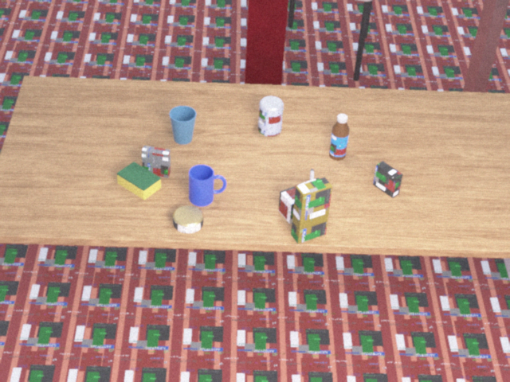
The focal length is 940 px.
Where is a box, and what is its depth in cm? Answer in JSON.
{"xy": [311, 210], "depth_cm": 253.3}
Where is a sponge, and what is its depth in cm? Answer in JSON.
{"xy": [139, 180], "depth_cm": 270.4}
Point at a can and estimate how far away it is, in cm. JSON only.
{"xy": [270, 116], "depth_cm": 288.7}
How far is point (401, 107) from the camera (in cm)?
309.2
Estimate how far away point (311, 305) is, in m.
3.41
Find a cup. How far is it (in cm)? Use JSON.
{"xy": [182, 123], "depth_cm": 282.8}
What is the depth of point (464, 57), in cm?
466.4
